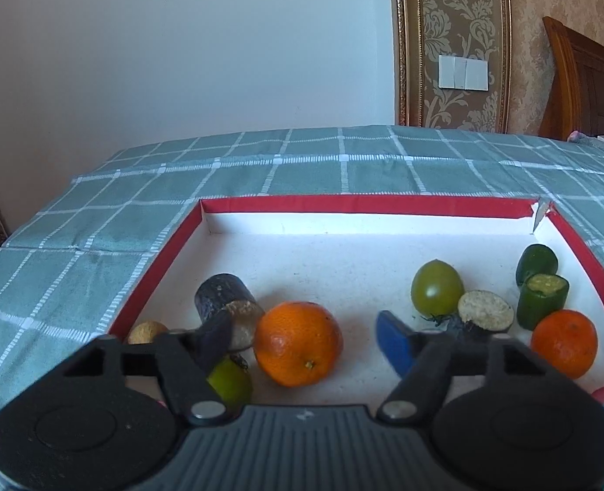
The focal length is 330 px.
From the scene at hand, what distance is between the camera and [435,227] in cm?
26.1

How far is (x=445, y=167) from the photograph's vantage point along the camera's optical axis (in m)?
0.397

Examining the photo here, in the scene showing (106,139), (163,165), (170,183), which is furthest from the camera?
(106,139)

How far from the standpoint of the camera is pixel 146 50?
61.1cm

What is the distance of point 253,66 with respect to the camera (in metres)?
0.680

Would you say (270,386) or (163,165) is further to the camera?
(163,165)

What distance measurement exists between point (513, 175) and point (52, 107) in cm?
100.9

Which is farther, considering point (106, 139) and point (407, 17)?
point (106, 139)

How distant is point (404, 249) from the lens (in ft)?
0.820

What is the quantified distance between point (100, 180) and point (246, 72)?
0.427 metres

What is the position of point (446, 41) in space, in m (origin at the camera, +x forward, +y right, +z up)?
(0.654, 0.369, 0.518)

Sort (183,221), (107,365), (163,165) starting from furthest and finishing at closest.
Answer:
(163,165) → (183,221) → (107,365)

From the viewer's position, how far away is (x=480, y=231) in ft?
0.842

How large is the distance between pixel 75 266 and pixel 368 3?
0.798 metres

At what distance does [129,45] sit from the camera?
1.946 ft

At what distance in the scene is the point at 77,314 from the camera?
21.3cm

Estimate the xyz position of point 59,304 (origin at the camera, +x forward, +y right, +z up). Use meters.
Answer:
(0.223, -0.209, -0.053)

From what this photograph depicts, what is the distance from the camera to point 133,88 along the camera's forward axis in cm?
65.2

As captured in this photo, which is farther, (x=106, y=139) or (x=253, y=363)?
(x=106, y=139)

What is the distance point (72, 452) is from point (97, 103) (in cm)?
86.4

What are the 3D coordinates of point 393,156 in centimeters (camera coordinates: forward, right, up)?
(42.3, 12.5, 12.1)

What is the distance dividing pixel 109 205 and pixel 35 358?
0.250 meters

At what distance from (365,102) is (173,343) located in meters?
0.800
